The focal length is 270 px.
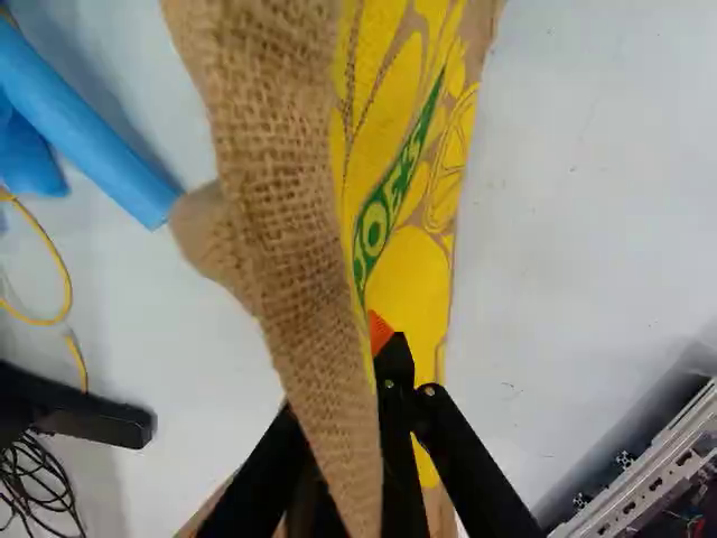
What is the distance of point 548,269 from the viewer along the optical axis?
0.34 metres

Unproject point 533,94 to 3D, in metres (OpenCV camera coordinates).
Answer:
(0.182, -0.204, 0.289)

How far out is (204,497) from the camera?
51.4cm

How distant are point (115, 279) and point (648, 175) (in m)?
0.72

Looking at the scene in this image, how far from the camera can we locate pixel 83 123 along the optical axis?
0.26m

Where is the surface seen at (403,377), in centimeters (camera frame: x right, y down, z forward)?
(1.9, 5.1, 14.0)

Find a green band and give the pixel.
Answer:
(383, 220)

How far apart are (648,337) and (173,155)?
2.217 ft

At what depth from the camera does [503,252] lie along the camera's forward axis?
0.34 m

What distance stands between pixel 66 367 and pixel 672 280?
0.94 m

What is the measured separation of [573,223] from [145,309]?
23.89 inches

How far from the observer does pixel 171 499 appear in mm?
526

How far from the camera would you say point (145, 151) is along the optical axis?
0.34m

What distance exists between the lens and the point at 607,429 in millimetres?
404

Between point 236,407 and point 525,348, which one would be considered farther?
point 236,407

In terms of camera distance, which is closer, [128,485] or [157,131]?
[157,131]

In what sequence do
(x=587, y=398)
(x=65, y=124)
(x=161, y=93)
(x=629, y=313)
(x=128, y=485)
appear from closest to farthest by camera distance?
(x=65, y=124) → (x=161, y=93) → (x=629, y=313) → (x=587, y=398) → (x=128, y=485)

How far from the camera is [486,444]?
0.43 metres
